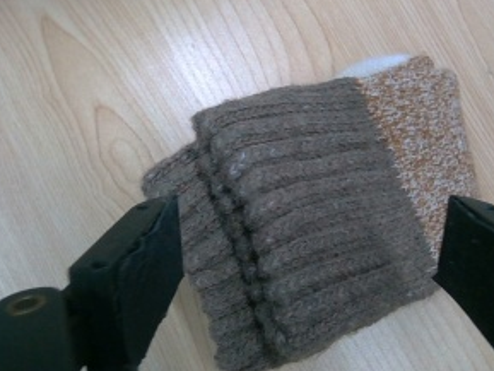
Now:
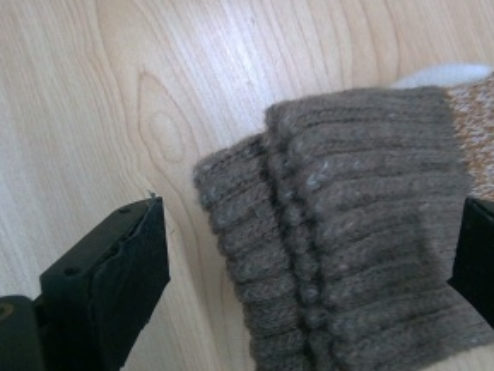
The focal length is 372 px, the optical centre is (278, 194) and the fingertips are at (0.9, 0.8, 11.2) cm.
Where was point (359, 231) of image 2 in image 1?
[282, 208]
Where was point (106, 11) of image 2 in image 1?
[58, 56]
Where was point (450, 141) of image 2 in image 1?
[366, 122]
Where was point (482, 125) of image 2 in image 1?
[394, 105]
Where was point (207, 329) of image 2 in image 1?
[186, 331]
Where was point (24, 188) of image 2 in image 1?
[0, 225]
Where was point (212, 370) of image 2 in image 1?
[196, 369]
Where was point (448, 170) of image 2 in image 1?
[367, 148]
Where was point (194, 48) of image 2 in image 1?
[142, 78]
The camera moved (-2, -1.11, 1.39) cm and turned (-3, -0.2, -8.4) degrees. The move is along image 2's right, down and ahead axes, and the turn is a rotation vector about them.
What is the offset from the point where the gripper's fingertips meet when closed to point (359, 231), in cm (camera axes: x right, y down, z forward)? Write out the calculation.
Match in image 1: (282, 208)
Lens distortion: small
Corrected for the turn = (282, 208) rotated by (3, 0.2, 8.4) degrees = (283, 189)
Disparity in x = 283 - 359 = -76 px
Pixels from centre = 283 - 278 = 5 px
Depth = (focal length * move right - pixels from centre * move ahead) / disparity = (372 * (-2) - 5 * 1.39) / (-76) = (-744 - 6.95) / (-76) = -750.95 / (-76) = 9.9 cm
Right of the camera = (x - centre x) * depth / focal length = (359 - 278) * 9.9 / 372 = 2.2 cm
Down from the camera = (y - centre y) * depth / focal length = (231 - 194) * 9.9 / 372 = 1.0 cm
From the fingertips = (right, down, depth) - fingertips = (2.2, 1.0, 9.9) - (0.9, 0.8, 11.2) = (1.3, 0.2, -1.3) cm
If I closed now, would that point be between the fingertips? yes
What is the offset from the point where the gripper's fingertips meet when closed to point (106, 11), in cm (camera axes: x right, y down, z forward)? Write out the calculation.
Match in image 1: (58, 56)
Lens distortion: small
Corrected for the turn = (58, 56) rotated by (3, 0.2, 8.4) degrees = (79, 2)
Disparity in x = 79 - 106 = -27 px
Pixels from centre = 79 - 278 = -199 px
Depth = (focal length * move right - pixels from centre * move ahead) / disparity = (372 * (-2) - (-199) * 1.39) / (-27) = (-744 - (-276.61)) / (-27) = -467.39 / (-27) = 17.3 cm
Right of the camera = (x - centre x) * depth / focal length = (106 - 278) * 17.3 / 372 = -8.0 cm
Down from the camera = (y - centre y) * depth / focal length = (11 - 194) * 17.3 / 372 = -8.5 cm
From the fingertips = (right, down, depth) - fingertips = (-8.0, -8.5, 17.3) - (0.9, 0.8, 11.2) = (-8.9, -9.3, 6.1) cm
If I closed now, would that point be between the fingertips? no
